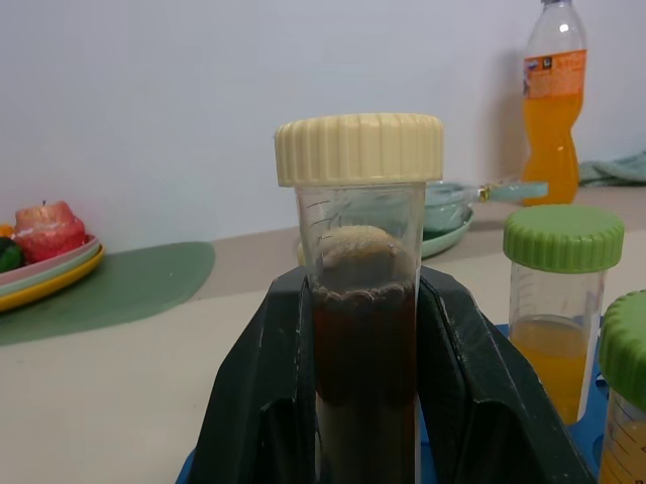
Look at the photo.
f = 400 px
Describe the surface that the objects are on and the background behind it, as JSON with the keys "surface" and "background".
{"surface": "light beige tabletop", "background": "plain pale wall"}
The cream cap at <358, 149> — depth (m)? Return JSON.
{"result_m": 0.066}
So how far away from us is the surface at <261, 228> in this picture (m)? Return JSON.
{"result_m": 0.558}
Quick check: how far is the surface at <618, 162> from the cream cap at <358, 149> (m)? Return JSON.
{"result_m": 0.620}
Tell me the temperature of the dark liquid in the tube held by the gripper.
I can't tell the liquid's temperature from a photo.
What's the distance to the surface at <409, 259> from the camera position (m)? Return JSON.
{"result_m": 0.078}
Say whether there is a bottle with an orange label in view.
Yes, at the upper right.
